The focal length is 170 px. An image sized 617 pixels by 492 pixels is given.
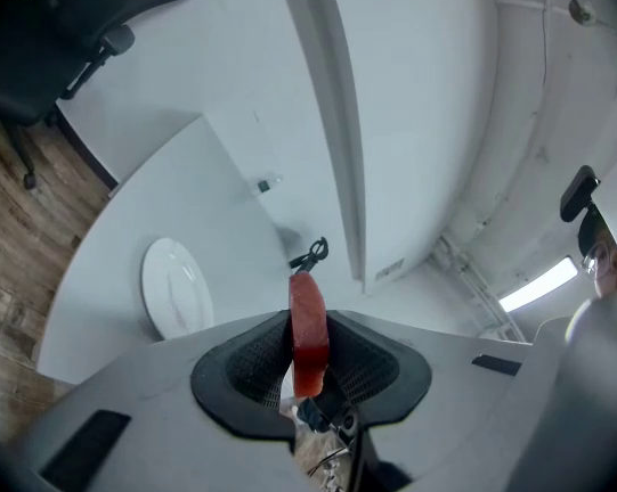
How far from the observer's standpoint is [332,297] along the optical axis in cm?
299.5

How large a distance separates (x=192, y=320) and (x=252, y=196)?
0.897 metres

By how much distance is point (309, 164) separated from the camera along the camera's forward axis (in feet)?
3.354

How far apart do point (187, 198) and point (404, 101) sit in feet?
3.829

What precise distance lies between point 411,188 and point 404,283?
2.359 metres

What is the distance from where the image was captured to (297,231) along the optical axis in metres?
1.459

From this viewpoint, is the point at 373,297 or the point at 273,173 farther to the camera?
the point at 373,297

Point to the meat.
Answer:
[309, 328]

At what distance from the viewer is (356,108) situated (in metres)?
0.709

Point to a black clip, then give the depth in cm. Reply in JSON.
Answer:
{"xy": [309, 254], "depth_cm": 121.1}

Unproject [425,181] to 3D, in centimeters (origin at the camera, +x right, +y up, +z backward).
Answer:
(106.8, 56.0, -132.7)

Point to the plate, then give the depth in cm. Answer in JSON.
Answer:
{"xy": [175, 287], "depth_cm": 20.9}

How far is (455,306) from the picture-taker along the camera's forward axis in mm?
2555

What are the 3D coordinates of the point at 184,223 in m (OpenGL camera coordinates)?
(-0.243, 0.039, -0.292)

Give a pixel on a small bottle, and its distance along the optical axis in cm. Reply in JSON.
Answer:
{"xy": [264, 185], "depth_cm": 97.7}

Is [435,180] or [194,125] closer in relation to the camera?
[194,125]

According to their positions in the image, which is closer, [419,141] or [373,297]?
[419,141]

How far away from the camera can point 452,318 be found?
2494mm

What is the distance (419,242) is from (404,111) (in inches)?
77.66

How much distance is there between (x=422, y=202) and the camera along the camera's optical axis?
5.102ft

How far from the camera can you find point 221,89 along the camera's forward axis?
54.9 centimetres
